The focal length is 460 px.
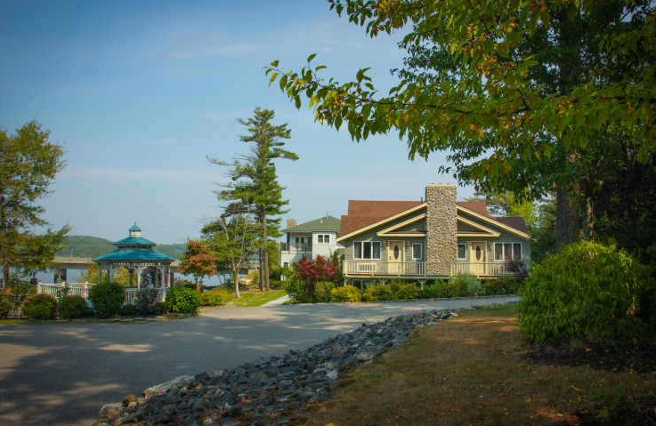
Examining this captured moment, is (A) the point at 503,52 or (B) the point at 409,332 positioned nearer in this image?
(A) the point at 503,52

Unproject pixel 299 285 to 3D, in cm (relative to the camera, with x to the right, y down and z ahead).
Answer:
(-167, 422, 2686)

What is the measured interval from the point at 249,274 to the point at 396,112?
161 ft

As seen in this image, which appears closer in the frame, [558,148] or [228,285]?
[558,148]

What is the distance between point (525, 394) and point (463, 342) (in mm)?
3350

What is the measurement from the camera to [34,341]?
13.5 m

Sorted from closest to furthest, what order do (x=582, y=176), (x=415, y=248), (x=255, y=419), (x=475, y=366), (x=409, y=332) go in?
(x=255, y=419), (x=475, y=366), (x=409, y=332), (x=582, y=176), (x=415, y=248)

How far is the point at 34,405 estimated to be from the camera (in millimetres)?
7098

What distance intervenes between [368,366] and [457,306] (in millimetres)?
11999

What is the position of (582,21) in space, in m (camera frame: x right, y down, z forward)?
(6.60, -4.97, 11.81)

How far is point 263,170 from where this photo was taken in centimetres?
4474

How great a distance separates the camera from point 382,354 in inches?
323

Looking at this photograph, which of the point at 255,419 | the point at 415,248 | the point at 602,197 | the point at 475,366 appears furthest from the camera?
the point at 415,248

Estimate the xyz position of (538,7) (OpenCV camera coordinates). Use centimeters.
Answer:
(190, -186, 412)

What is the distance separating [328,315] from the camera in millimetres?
18140

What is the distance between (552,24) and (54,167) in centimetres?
2494

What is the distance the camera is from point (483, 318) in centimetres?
1161

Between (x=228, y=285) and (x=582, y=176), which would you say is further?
(x=228, y=285)

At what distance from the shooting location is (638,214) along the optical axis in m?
15.0

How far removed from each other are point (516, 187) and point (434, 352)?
639cm

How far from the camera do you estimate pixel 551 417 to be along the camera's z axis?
14.7 ft

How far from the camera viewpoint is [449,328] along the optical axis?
10.5 meters

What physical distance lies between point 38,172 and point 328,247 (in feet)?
89.1
